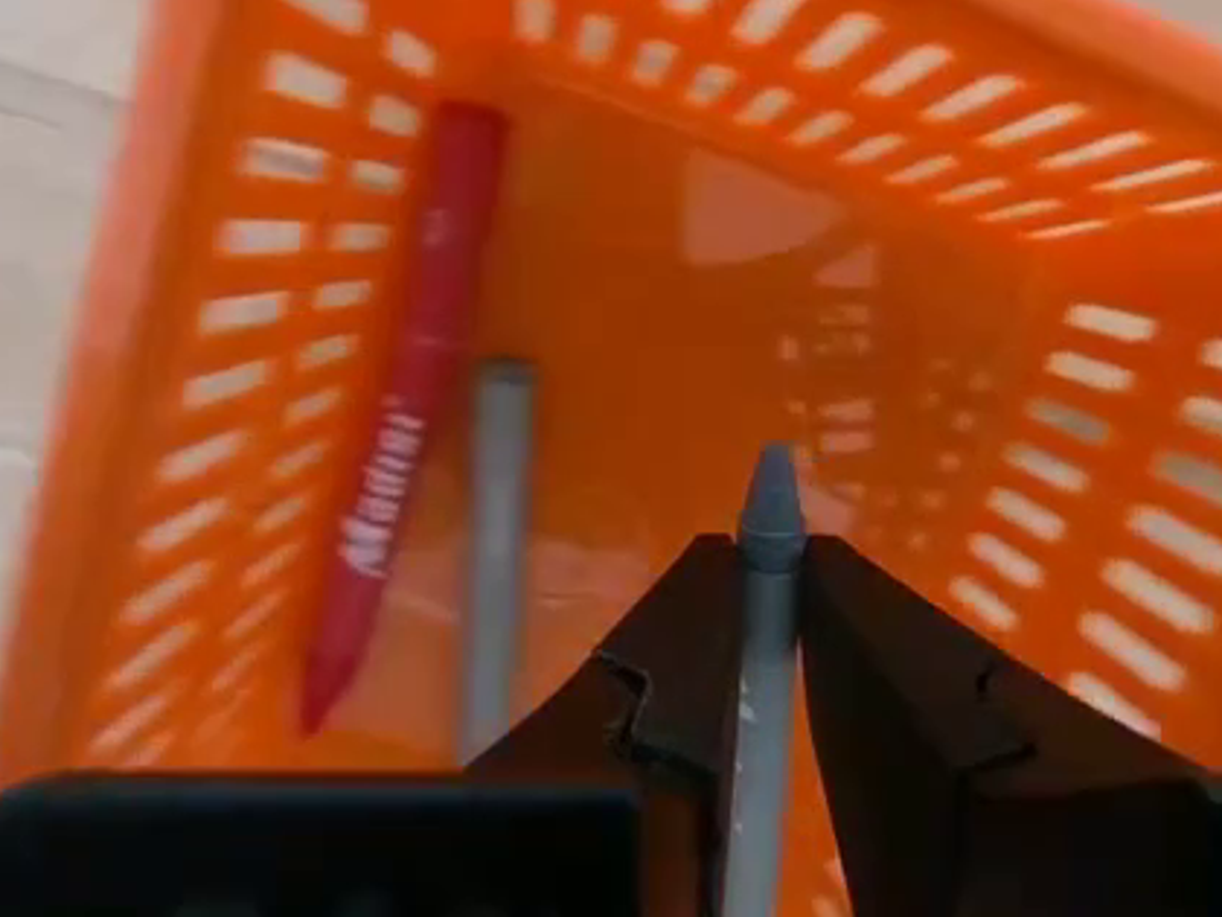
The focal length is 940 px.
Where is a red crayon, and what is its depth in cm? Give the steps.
Position in the image: (466, 126)
Edges: (343, 695), (478, 107)
Span in pixels = √((478 − 343)² + (695 − 107)²) = 603 px
True span ≈ 8.4 cm
Depth = focal length × true span / span in pixels = 940 × 8.4 / 603 = 13.1 cm
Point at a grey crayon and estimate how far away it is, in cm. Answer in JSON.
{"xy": [769, 537], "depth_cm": 9.8}
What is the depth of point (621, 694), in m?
0.067
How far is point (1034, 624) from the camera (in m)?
0.131
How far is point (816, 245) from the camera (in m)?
0.132
